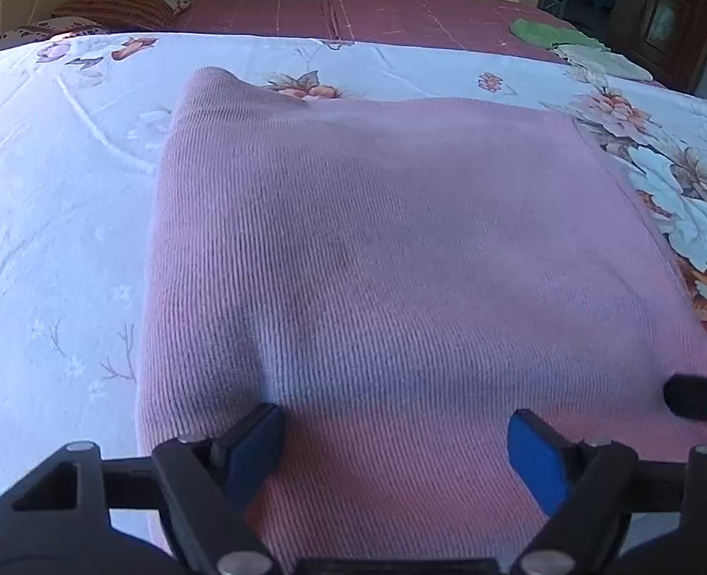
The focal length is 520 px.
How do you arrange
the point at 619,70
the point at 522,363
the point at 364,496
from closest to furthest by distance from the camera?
the point at 364,496 < the point at 522,363 < the point at 619,70

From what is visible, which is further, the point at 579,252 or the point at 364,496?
the point at 579,252

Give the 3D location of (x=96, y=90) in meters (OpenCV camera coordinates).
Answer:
(-0.203, -0.153, 0.345)

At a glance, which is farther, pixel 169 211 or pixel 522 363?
pixel 169 211

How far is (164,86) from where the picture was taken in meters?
0.358

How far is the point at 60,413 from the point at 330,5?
1.786 m

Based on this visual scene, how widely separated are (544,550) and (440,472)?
0.253 feet

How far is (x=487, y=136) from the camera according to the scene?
26.7 centimetres

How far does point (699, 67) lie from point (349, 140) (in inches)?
128.81

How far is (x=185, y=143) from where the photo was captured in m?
0.210

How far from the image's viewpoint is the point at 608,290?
18.7 cm

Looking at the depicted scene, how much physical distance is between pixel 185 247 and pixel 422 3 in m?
1.789

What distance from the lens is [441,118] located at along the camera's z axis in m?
0.281

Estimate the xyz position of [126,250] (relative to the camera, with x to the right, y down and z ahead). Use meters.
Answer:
(-0.111, -0.018, 0.233)

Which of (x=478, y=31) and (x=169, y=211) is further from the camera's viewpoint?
(x=478, y=31)

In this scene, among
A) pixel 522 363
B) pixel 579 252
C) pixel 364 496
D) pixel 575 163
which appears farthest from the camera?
pixel 575 163

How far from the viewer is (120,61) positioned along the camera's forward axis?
1.246 feet

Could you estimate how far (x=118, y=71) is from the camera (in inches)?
14.53

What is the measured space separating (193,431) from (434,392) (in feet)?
0.227

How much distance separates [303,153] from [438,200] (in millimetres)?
61

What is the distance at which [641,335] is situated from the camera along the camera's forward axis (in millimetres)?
171

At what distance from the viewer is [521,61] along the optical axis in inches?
18.51

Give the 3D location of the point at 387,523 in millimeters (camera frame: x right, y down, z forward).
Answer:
(8, 63, 127)
